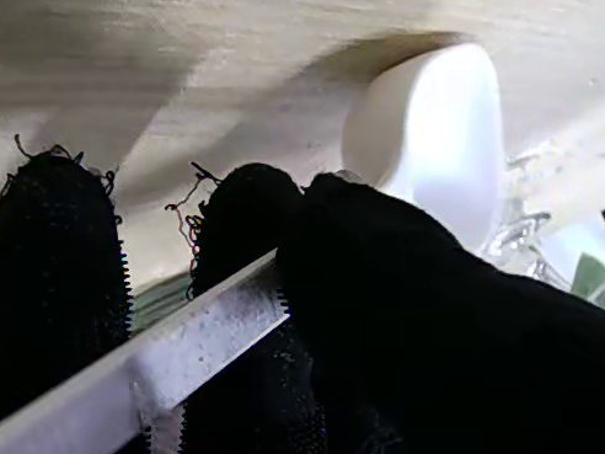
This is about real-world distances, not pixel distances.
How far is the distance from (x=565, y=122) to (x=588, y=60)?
0.071 m

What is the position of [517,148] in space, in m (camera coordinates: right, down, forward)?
(0.083, -0.030, 0.278)

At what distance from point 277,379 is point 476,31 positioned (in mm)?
87

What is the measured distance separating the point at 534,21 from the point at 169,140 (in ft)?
0.283

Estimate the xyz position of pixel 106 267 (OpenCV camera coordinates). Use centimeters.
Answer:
(-2.9, 0.6, 9.7)

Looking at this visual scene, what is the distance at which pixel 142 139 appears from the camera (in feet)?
0.394

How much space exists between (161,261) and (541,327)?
0.146m

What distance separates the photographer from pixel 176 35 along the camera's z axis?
9.6cm

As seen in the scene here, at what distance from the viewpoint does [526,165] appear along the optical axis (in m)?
0.325

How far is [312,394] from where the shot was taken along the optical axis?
3.97 inches

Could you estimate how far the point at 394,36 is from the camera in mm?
130

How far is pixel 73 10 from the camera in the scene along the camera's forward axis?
81 mm

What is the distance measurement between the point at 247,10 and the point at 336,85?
0.139 feet

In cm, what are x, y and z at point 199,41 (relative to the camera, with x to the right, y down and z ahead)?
(-1.5, -2.7, 10.0)

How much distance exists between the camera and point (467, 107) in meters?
0.146

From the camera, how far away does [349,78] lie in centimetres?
13.9

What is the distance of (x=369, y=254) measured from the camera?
0.084 m

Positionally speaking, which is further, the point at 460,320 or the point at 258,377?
the point at 258,377

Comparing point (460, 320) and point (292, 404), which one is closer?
point (460, 320)

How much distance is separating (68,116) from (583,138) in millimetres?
280
